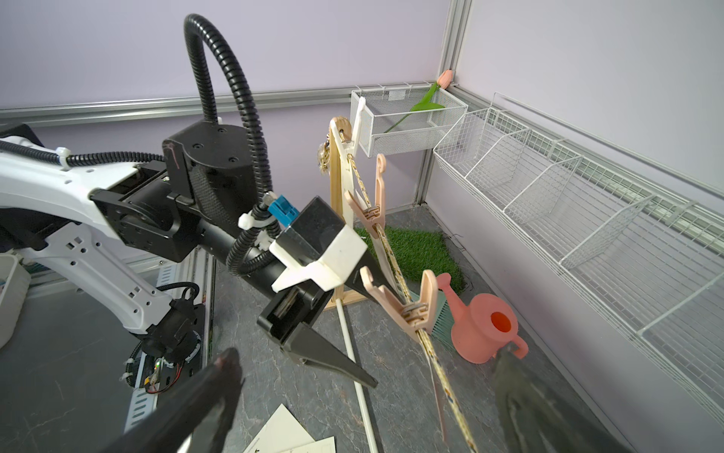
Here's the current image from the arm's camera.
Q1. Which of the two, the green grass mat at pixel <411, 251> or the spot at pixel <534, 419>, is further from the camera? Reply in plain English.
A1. From the camera's viewpoint, the farther of the green grass mat at pixel <411, 251> and the spot at pixel <534, 419> is the green grass mat at pixel <411, 251>.

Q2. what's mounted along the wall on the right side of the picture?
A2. it's a long white wire rack.

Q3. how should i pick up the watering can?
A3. grip it by its handle and keep it upright in case there's water inside.

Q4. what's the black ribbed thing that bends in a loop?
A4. a flexible cable conduit

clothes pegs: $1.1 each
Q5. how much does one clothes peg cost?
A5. $1.1

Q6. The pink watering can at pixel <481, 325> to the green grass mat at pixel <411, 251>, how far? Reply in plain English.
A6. Measured in 3D, the distance from the pink watering can at pixel <481, 325> to the green grass mat at pixel <411, 251> is 27.2 cm.

